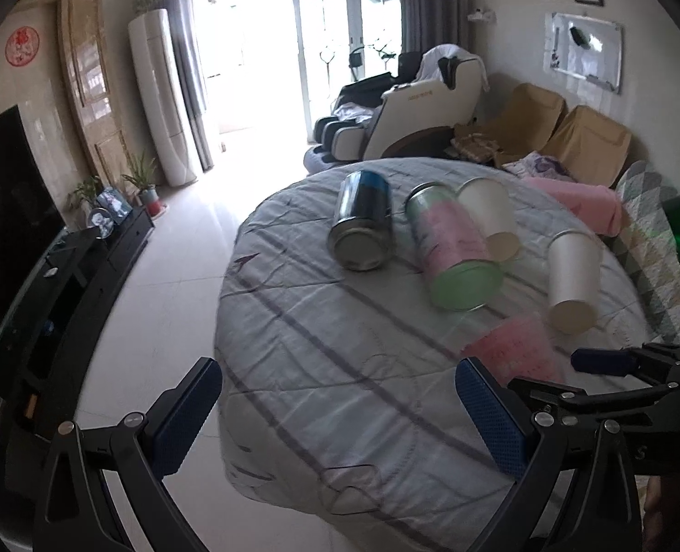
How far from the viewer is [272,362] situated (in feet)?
0.686

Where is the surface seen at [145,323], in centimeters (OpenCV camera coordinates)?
(-92.6, 22.7, 110.1)

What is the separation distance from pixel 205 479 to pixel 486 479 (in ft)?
2.882

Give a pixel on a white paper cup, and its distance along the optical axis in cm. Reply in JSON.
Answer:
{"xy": [490, 215], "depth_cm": 26.1}

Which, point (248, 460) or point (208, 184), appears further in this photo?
point (208, 184)

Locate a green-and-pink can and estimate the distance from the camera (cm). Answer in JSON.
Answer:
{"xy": [453, 247], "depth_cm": 21.4}

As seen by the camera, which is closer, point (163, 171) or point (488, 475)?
point (488, 475)

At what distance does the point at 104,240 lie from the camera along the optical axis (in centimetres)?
119.0

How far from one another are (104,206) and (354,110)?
1.792 metres

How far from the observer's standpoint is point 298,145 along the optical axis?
8.307 ft

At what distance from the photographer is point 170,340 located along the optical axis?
104.1cm

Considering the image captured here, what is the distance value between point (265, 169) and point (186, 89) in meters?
1.108

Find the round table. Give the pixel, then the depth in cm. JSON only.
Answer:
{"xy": [297, 343], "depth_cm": 22.1}

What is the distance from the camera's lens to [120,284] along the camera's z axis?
124.7 cm

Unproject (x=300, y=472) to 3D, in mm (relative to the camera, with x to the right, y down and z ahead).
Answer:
(-26, 128, 151)

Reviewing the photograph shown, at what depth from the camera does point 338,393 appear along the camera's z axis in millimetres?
190

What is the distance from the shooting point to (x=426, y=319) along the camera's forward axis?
0.234 metres

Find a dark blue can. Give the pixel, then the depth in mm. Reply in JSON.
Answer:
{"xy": [364, 219], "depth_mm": 247}

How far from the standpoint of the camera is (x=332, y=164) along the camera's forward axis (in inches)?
66.74

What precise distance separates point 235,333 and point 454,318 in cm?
19.3

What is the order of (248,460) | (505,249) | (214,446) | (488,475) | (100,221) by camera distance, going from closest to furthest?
(488,475) < (248,460) < (505,249) < (214,446) < (100,221)
